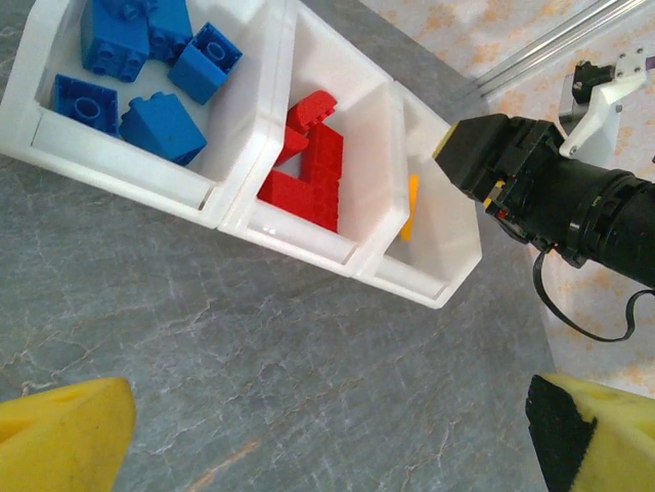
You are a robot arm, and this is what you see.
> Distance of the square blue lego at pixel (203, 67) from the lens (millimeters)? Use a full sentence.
The estimated depth of the square blue lego at pixel (203, 67) from the camera is 276 mm.
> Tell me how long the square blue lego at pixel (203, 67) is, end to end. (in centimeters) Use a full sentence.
Measured end to end, the square blue lego at pixel (203, 67) is approximately 4.7 cm.
